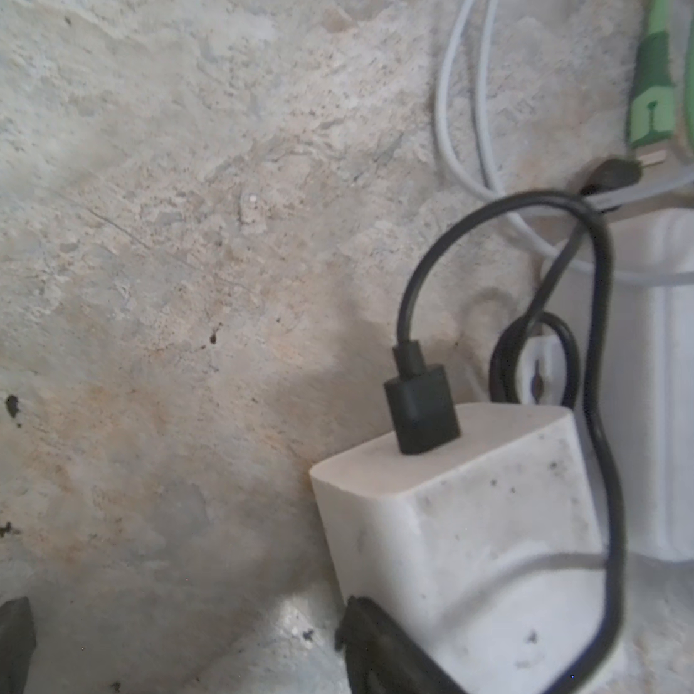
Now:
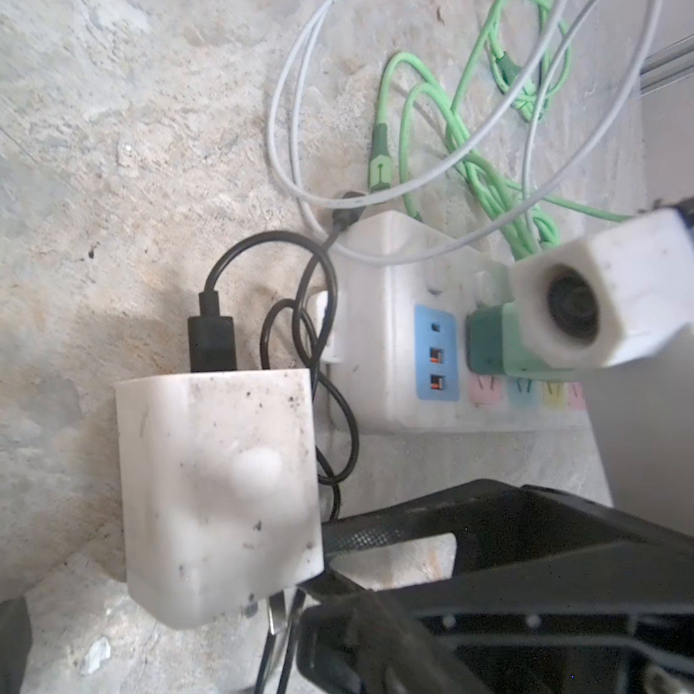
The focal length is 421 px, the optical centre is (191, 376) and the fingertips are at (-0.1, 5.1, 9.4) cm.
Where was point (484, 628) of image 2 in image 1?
out of view
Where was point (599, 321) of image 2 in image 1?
out of view
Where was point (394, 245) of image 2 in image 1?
[676, 262]
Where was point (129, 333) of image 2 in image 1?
[260, 422]
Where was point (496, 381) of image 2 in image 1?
out of view
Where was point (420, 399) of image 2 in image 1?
out of view
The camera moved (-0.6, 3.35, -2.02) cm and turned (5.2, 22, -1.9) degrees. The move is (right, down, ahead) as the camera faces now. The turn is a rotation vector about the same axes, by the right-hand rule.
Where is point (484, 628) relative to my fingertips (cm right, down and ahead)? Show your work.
Match in image 1: out of view, so can't triangulate
Depth ~ 9.2 cm
Right of the camera ~ 6.4 cm
Down from the camera ~ 5.1 cm
From the fingertips = (right, down, depth) - fingertips = (6.4, 5.1, 9.2) - (-0.1, 5.1, 9.4) = (6.5, 0.0, -0.2) cm
Is that point where the fingertips would close? no
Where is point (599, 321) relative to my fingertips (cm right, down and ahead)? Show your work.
Match in image 1: out of view, so can't triangulate
Depth ~ 10.6 cm
Right of the camera = (x - centre x) * depth / focal length = (599 - 191) * 10.6 / 421 = 10.3 cm
Down from the camera = (y - centre y) * depth / focal length = (321 - 376) * 10.6 / 421 = -1.4 cm
From the fingertips = (right, down, depth) - fingertips = (10.3, -1.4, 10.6) - (-0.1, 5.1, 9.4) = (10.4, -6.5, 1.2) cm
Is that point where the fingertips would close? no
